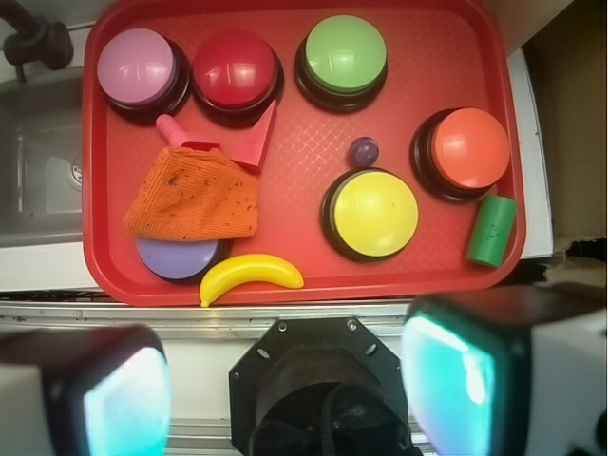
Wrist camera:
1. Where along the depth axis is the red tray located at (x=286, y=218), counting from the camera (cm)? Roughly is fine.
29 centimetres
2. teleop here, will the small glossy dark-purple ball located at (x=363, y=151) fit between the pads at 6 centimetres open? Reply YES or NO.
YES
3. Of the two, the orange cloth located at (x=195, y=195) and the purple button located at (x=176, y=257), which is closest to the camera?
The orange cloth
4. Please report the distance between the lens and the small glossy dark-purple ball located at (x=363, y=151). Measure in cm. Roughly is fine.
27 centimetres
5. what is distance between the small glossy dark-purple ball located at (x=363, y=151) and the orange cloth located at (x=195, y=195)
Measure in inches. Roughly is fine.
6 inches
